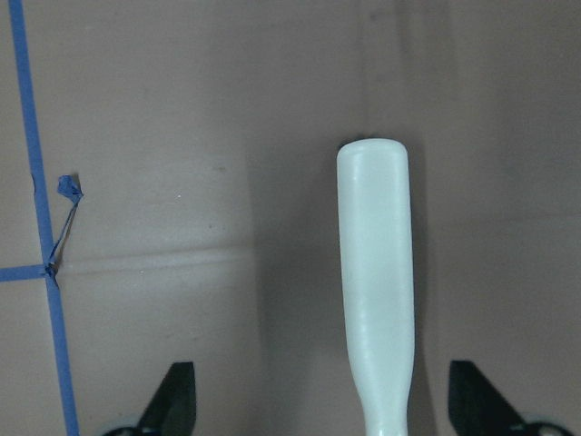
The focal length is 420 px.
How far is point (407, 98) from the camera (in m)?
0.279
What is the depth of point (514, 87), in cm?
27.3
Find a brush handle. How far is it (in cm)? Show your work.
Location: (372, 165)
Edge pixels: (343, 289), (412, 286)
Size in pixels = √((412 − 343)² + (289 − 286)²) = 69 px
True size ≈ 3.8 cm
Distance from the camera = focal length × true size / size in pixels = 420 × 3.8 / 69 = 23.1 cm
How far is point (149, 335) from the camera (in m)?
0.307
